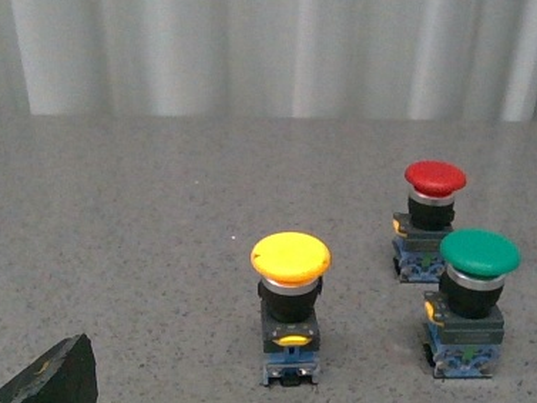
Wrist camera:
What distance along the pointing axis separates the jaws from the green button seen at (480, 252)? 15.9 centimeters or so.
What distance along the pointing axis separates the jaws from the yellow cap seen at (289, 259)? 15.4 centimeters or so.
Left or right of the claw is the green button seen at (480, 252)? Confirmed: right.
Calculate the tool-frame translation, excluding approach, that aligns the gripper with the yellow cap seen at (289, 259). To line the gripper up with the yellow cap seen at (289, 259) in its own frame, it should move 0.3 centimeters to the right and 8.1 centimeters down.
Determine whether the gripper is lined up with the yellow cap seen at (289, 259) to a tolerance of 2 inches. no
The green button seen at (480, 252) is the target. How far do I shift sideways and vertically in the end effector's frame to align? Go 9.7 centimeters to the right and 8.1 centimeters down.
